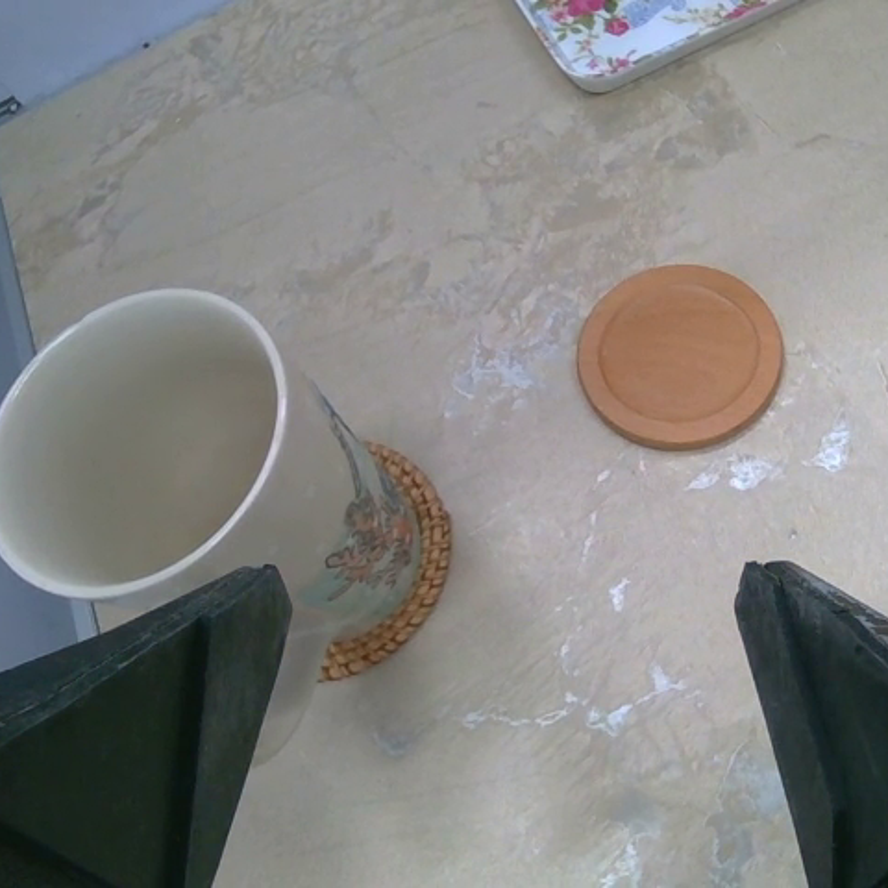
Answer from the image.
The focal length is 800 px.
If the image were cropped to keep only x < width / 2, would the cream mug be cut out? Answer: no
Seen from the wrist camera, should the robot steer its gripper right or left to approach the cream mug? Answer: left
